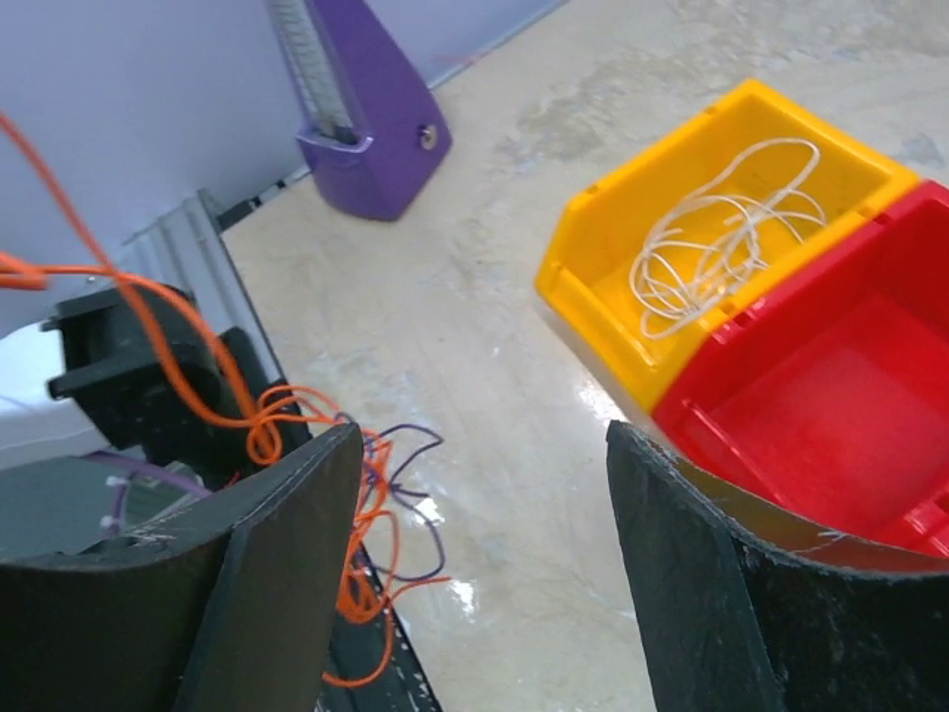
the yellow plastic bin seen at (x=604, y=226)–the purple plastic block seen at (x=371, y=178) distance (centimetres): 19.6
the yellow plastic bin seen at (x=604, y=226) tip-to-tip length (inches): 7.1
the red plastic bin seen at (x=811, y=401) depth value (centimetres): 33.4
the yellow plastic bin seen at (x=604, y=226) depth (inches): 14.7
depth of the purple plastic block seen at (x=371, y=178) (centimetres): 45.9
